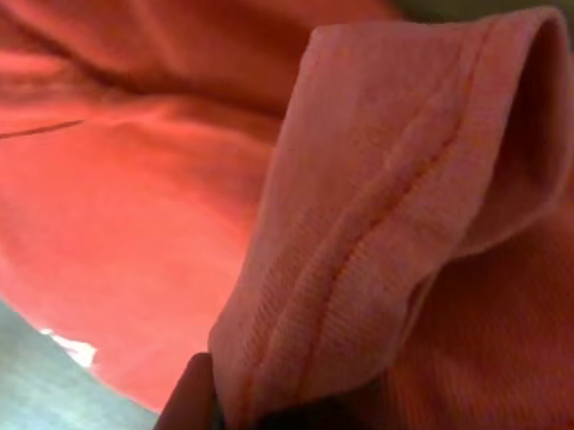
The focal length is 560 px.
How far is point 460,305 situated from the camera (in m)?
0.10

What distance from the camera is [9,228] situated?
0.679 ft

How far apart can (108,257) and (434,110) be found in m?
0.15

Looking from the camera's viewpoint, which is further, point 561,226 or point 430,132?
point 561,226

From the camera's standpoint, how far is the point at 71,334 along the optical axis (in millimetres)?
224

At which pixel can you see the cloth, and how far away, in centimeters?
[427, 199], 7.7 centimeters

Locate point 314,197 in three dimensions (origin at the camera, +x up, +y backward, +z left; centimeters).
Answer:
(0.3, -8.5, -0.4)

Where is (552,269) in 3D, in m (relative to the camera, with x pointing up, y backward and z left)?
(-0.009, -0.096, -0.043)

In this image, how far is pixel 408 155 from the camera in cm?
7.8

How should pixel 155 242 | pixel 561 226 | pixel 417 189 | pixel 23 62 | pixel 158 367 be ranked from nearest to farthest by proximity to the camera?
pixel 417 189, pixel 561 226, pixel 23 62, pixel 155 242, pixel 158 367

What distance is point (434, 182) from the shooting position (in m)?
0.08

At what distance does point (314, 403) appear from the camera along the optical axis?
3.34 inches

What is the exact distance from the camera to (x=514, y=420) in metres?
0.09

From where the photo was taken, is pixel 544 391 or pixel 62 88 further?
pixel 62 88

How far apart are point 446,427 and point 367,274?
0.03 meters

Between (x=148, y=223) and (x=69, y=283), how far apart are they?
0.05m

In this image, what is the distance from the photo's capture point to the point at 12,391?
291 millimetres

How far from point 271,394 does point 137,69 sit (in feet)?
0.41
